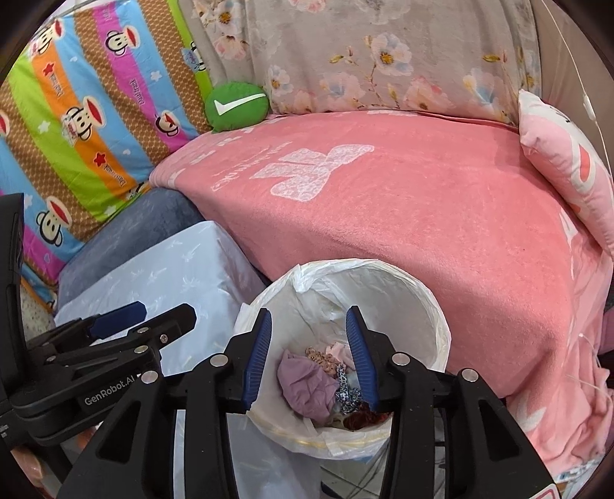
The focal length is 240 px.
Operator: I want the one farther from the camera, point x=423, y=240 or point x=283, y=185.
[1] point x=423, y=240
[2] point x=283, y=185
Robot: 2
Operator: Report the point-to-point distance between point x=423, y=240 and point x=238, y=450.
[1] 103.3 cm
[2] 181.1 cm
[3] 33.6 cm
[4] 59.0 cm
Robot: 3
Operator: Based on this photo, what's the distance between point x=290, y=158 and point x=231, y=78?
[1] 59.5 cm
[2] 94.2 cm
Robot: 2
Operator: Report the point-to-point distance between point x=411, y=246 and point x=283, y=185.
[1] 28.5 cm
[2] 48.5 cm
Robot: 1
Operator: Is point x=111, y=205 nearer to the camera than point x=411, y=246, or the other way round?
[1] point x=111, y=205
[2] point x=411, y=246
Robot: 2
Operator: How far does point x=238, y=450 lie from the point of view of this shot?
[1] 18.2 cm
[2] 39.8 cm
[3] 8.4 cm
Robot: 1
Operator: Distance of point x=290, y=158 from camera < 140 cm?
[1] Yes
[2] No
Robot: 1
